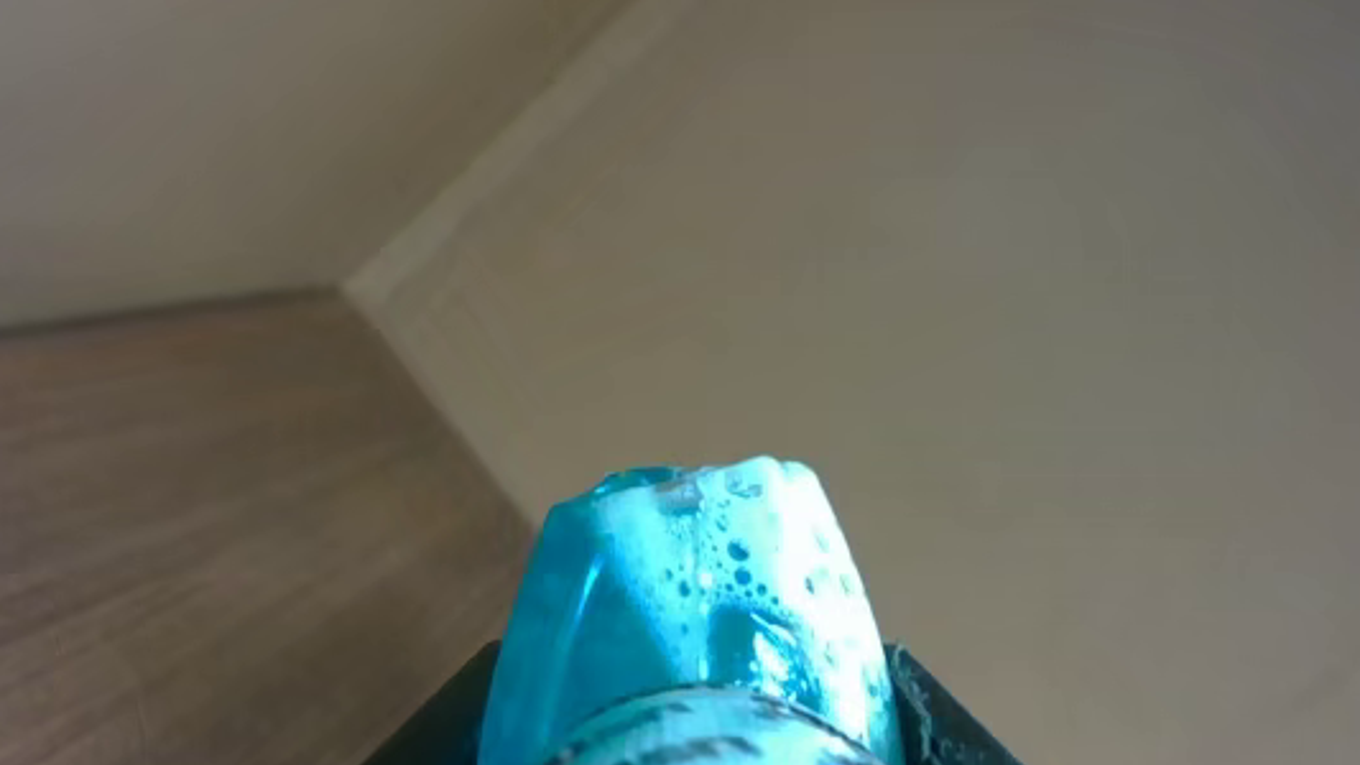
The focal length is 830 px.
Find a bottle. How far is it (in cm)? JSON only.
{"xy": [692, 720], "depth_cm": 7.9}
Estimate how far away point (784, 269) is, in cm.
57.9
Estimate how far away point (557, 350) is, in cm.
61.6
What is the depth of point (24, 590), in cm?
32.5
